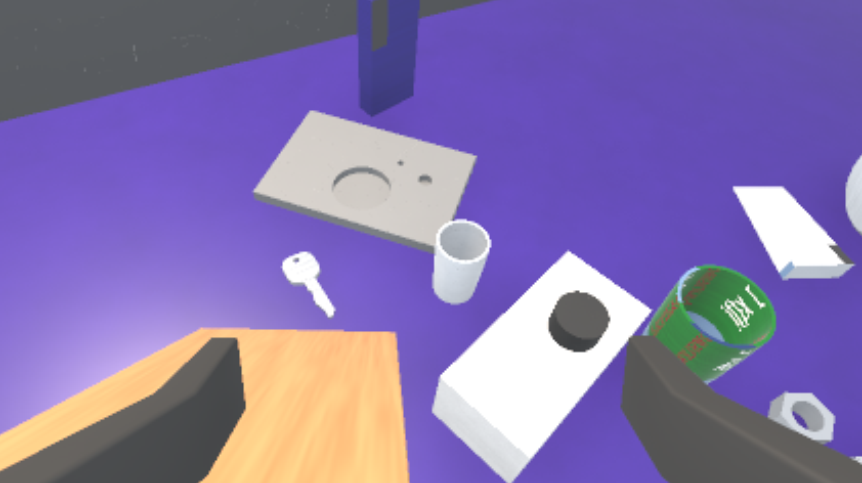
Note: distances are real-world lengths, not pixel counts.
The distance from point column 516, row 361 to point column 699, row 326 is 0.13m.
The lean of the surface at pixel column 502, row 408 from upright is 90 degrees.
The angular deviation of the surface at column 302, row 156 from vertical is 90 degrees.
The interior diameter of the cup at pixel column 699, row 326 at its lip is 0.04m.
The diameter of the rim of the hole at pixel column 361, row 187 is 0.04m.
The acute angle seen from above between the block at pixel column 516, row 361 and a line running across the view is 47 degrees.
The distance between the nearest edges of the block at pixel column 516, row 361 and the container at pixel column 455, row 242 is 0.03m.
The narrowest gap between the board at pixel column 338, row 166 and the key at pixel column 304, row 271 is 0.03m.
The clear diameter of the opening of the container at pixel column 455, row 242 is 0.03m.
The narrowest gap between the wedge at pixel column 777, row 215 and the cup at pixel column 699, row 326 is 0.09m.
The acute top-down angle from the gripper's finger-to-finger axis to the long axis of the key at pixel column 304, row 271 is 57 degrees.
